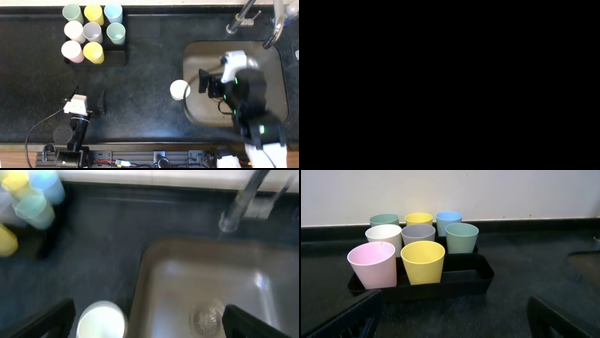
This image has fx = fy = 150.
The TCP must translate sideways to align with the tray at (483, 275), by 64 millimeters to the right.
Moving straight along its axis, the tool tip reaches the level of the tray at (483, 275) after 209 millimeters.
